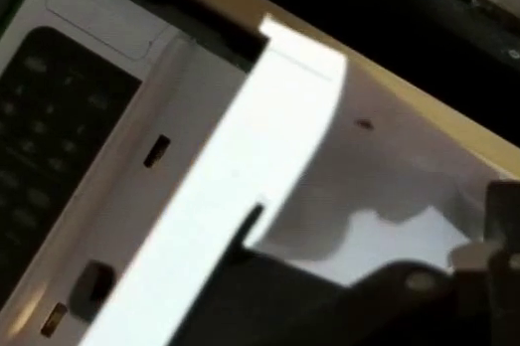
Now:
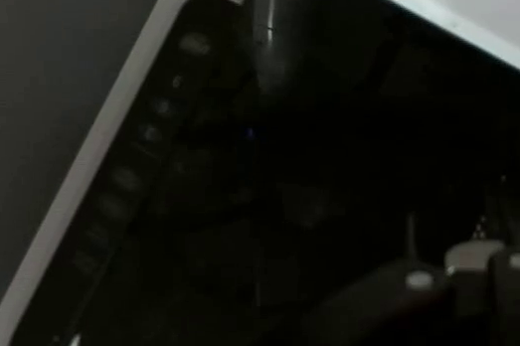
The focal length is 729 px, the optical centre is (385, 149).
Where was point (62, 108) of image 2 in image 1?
out of view
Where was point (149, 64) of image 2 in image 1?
out of view
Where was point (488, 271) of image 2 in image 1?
on the gripper
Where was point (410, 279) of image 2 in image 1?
on the gripper
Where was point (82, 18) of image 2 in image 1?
out of view
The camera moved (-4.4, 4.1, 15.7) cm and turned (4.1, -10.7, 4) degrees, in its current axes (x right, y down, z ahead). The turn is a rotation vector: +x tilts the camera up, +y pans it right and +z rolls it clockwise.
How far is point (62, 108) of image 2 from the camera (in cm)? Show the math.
In image 1: out of view, so can't triangulate
Depth by eye ≈ 49.5 cm
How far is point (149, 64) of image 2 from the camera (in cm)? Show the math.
In image 1: out of view, so can't triangulate
Depth by eye ≈ 33.7 cm
